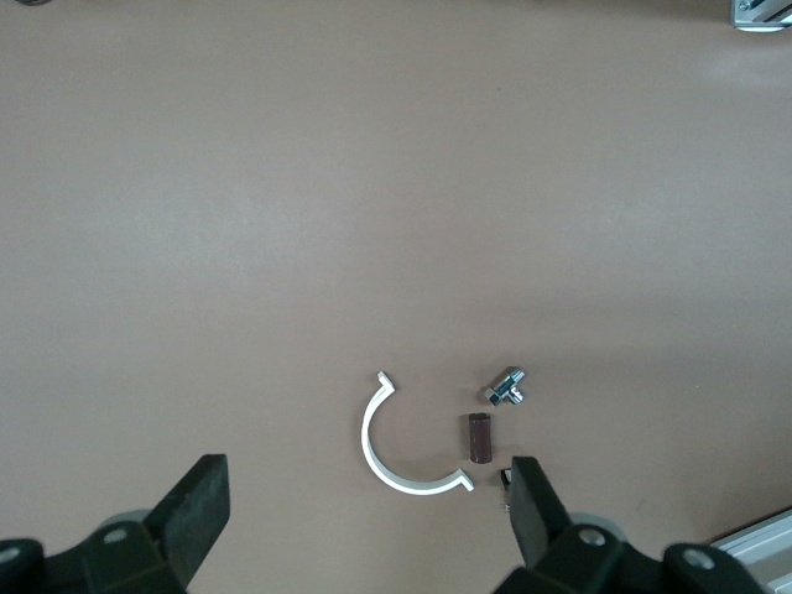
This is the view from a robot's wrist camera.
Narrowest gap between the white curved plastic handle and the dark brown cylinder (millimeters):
22
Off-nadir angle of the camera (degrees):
4
